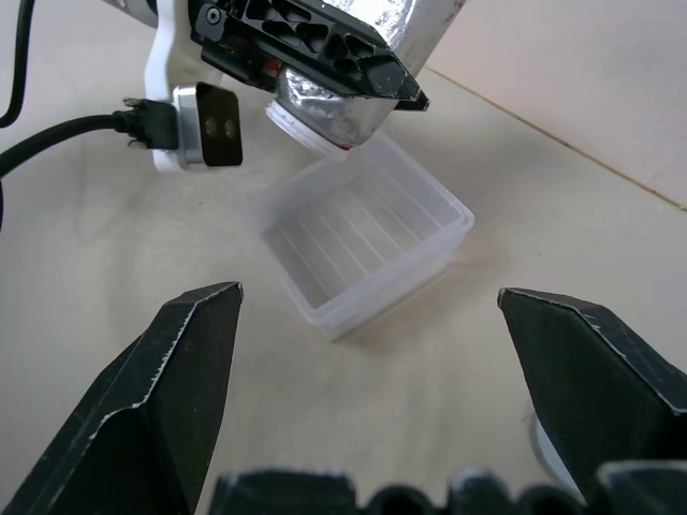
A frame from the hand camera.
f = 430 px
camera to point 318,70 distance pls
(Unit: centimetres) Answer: It's 13.5 cm away.
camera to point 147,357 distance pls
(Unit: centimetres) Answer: It's 6.4 cm away.
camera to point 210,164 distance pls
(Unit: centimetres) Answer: It's 17.2 cm away.
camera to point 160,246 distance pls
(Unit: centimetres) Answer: It's 27.3 cm away.
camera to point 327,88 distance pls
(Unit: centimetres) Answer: It's 14.1 cm away.
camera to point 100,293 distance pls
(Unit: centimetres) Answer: It's 25.7 cm away.
